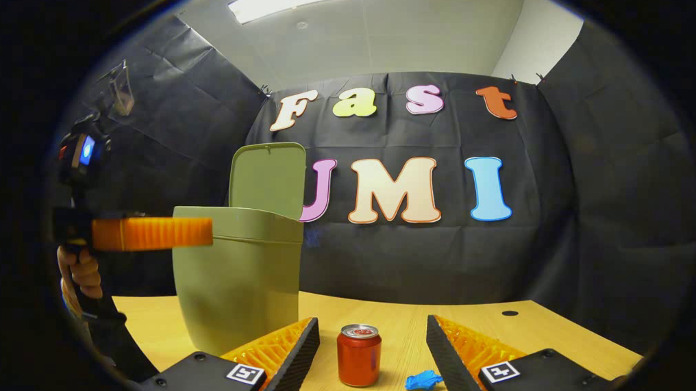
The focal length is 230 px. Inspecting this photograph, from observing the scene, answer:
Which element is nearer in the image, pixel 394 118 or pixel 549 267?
pixel 549 267

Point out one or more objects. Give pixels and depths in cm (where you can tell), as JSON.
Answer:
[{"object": "bin", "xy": [240, 283]}, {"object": "counter", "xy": [553, 324]}, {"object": "pop can", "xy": [359, 355], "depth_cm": 22.9}]

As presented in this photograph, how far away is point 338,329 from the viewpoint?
20.29 inches

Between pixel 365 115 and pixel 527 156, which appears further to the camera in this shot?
pixel 365 115

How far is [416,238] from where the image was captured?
79.8 cm

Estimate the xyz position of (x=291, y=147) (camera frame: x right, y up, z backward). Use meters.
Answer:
(-0.149, 0.143, -0.543)

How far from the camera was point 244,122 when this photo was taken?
1.340m

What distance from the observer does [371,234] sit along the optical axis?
2.870ft

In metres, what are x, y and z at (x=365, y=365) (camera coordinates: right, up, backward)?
(0.015, -0.283, -0.227)

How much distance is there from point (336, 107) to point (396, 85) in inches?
15.46

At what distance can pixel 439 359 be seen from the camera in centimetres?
8.7

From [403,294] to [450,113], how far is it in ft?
3.258

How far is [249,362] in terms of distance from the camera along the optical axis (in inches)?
2.63

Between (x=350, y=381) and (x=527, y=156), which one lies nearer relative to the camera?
(x=350, y=381)

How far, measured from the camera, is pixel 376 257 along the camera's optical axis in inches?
33.14

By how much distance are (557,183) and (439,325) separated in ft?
3.340

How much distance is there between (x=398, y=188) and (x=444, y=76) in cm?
92.7

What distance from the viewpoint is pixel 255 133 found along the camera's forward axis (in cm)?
137.2
